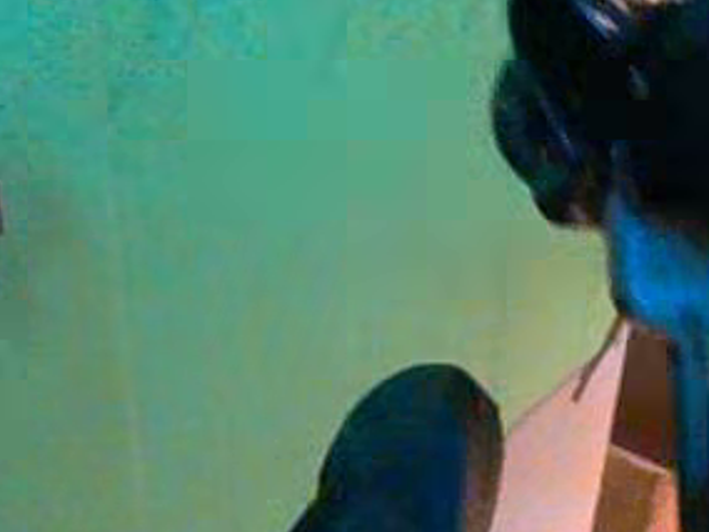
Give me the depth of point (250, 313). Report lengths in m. It's 0.388 m away.
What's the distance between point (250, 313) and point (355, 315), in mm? Close to 66 mm.
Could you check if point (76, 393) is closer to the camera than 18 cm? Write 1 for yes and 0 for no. 0
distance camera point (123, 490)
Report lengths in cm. Looks like 36.5 cm.
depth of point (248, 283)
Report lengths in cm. Approximately 38.3 cm.
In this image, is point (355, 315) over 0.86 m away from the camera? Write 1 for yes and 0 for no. 0
